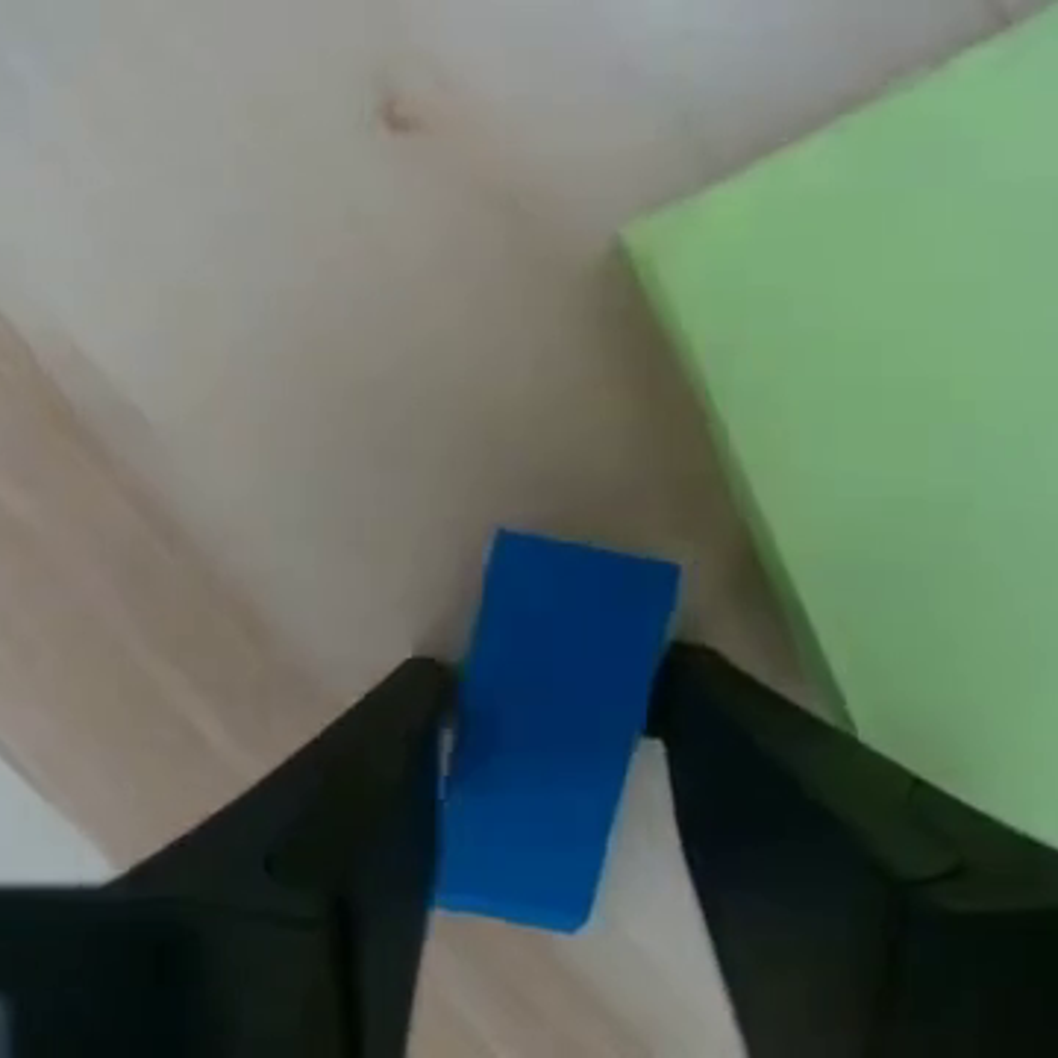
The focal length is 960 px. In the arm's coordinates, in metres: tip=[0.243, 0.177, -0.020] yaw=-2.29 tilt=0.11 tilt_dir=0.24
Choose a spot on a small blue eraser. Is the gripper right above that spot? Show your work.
Small blue eraser: pixel (553, 692)
Spot straight below the gripper: (556, 702)
Gap right in the picture ≈ -0.001 m
Gap up in the picture ≈ 0.007 m
Picture right, in the arm's axes = (cos(yaw), sin(yaw)) = (cos(-2.29), sin(-2.29)) = (-0.659, -0.752)
Picture up, in the arm's axes = (-sin(yaw), cos(yaw)) = (0.752, -0.659)
Move = gap right * picture right + gap up * picture up = -0.001 * (-0.659, -0.752) + 0.007 * (0.752, -0.659) = (0.006, -0.004) m
Goal = tip + move = (0.243, 0.177) + (0.006, -0.004) = (0.249, 0.173) m
Distance to move = sqrt(0.006^2 + (-0.004)^2) = 0.007 m
Lined up (within 0.02 m)? 0.007 < 0.02, so yes
